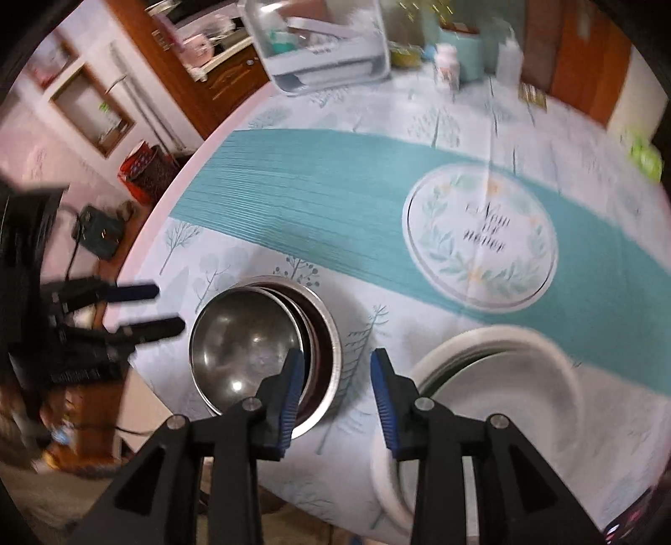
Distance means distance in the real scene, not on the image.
how far away is pixel [122, 351] from pixel [334, 344]
Answer: ~15.2 cm
whats closer to the camera pixel [122, 351] or pixel [326, 332]
Answer: pixel [122, 351]
At what distance from the camera does pixel [147, 238] appear?
Answer: ~38.2 cm
From the camera's point of view, which is nearer: pixel [237, 237] or pixel [137, 247]?
Answer: pixel [237, 237]
